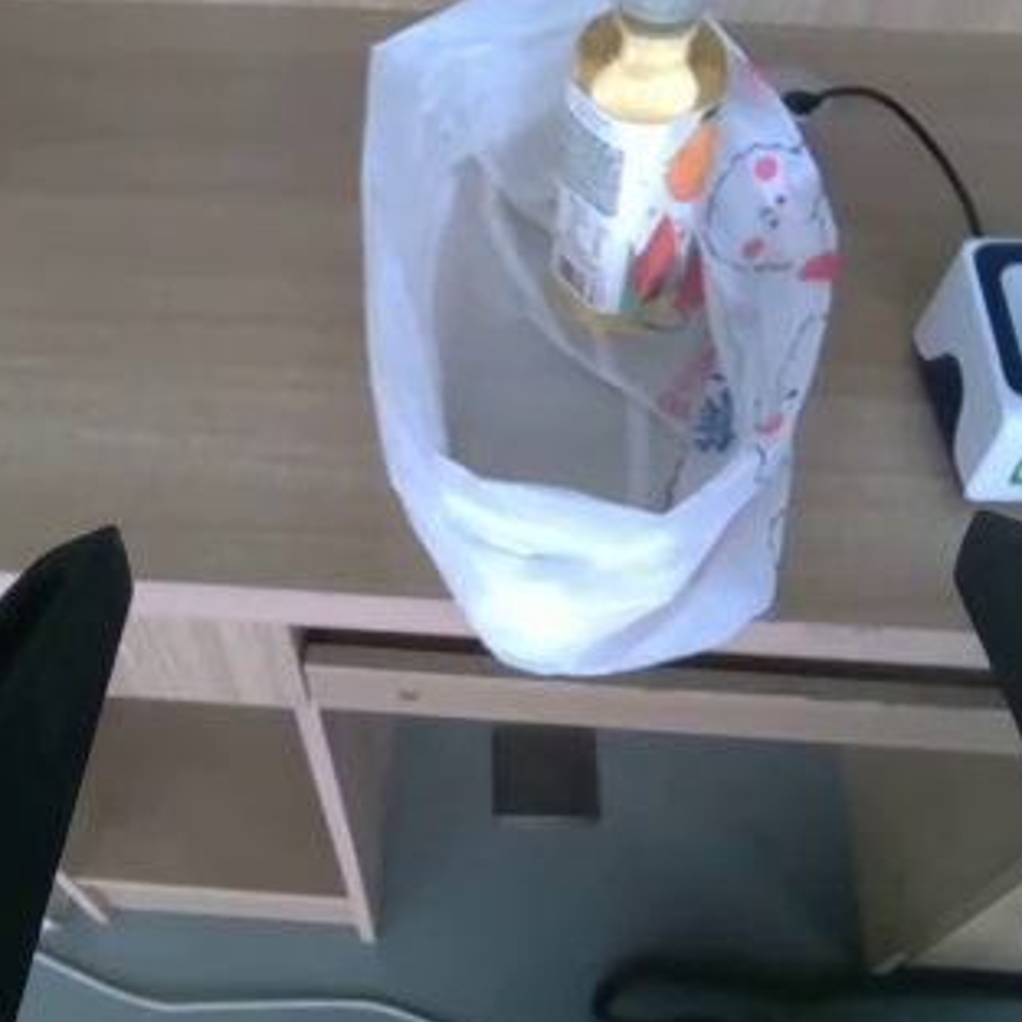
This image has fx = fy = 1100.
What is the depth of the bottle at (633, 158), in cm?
49.7
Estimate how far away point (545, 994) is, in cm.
106.4
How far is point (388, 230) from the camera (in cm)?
44.6
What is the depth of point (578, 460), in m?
0.517
